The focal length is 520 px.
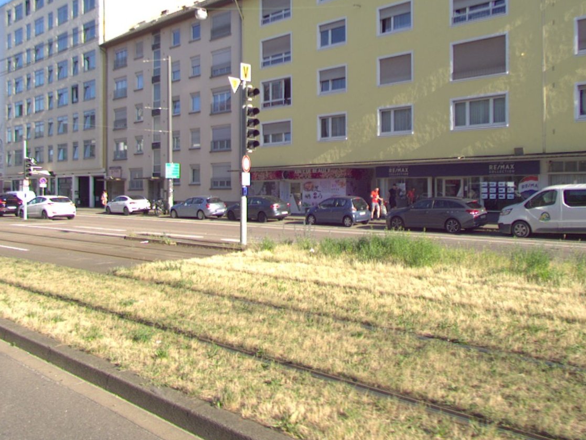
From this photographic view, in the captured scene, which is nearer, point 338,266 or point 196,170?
point 338,266

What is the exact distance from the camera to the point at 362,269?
9.72 meters

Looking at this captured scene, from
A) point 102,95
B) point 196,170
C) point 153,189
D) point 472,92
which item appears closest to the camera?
point 472,92

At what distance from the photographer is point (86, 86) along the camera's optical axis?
169 feet

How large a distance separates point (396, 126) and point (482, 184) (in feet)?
19.8

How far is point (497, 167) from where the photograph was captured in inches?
981

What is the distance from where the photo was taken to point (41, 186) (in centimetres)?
5354

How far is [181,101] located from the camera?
4139 centimetres

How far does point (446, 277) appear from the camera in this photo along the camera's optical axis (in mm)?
8919

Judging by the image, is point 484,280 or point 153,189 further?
point 153,189

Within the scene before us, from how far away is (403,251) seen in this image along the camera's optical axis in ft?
34.8

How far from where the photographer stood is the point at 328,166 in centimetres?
3190

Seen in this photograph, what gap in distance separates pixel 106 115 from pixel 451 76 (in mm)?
34447

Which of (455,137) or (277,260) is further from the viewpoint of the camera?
(455,137)

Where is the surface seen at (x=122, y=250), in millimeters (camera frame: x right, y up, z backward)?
(-4624, -797, -14264)

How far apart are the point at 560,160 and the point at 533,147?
1.67 metres

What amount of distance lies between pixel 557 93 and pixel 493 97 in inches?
113

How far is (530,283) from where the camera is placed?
26.7 feet

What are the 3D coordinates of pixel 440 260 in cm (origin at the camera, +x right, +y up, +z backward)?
(262, -68, -934)

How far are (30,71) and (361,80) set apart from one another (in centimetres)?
4577

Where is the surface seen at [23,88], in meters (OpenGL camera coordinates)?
(-31.58, 14.89, -60.59)

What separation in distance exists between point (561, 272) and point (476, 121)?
18.9 m

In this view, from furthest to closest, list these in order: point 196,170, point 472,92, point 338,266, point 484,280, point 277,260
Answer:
1. point 196,170
2. point 472,92
3. point 277,260
4. point 338,266
5. point 484,280
